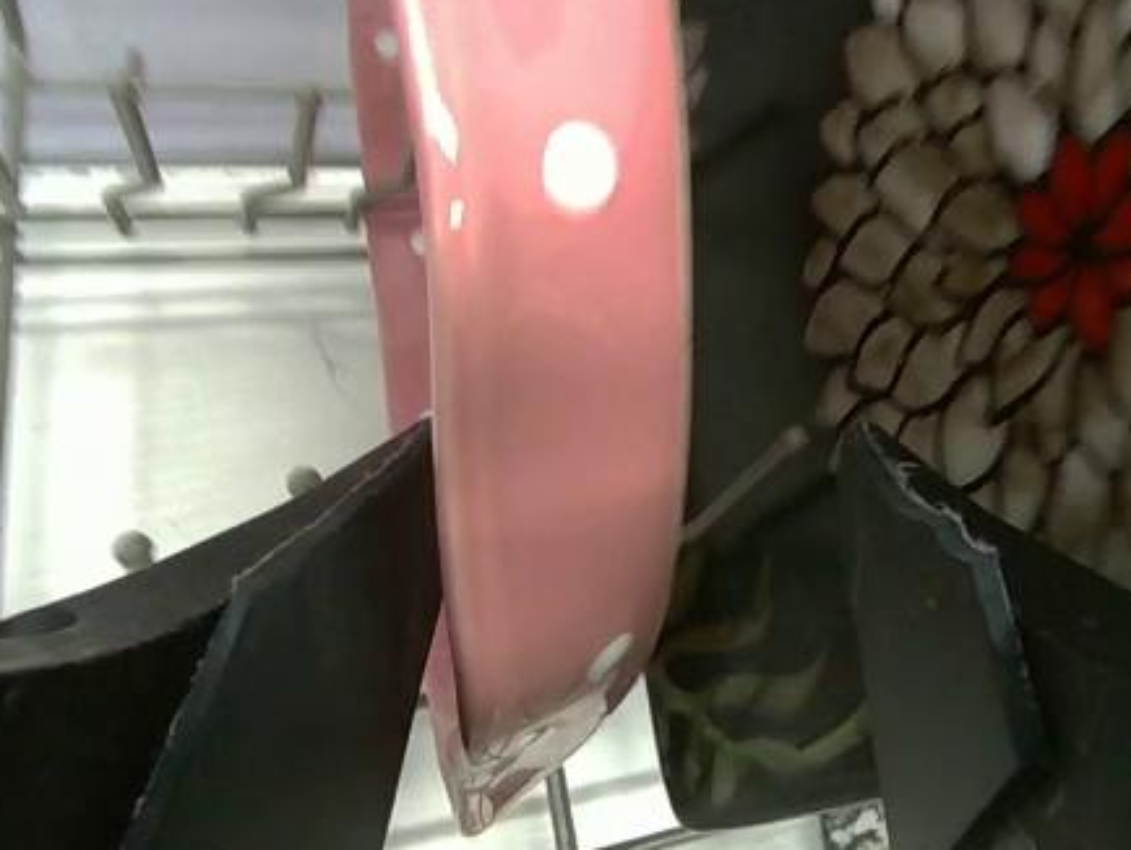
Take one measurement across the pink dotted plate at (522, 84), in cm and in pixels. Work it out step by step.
Real size ~ 2.4 cm
Edges: (426, 263), (689, 247)
Size in pixels = sqrt((689 - 426)**2 + (263 - 247)**2) = 263 px
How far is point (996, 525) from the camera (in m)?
0.104
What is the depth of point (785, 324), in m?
0.192
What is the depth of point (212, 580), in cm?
8.5
